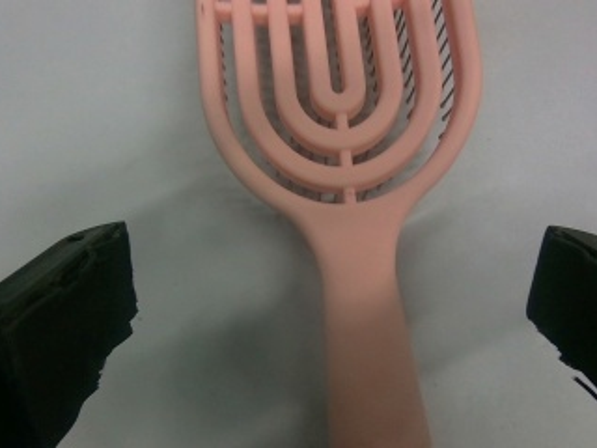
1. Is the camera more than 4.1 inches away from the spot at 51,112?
Yes.
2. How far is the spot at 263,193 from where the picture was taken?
4.2 inches.
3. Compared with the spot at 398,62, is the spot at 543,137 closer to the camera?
No.
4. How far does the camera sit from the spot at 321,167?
4.2 inches.
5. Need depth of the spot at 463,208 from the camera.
5.1 inches.
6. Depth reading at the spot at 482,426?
4.6 inches.
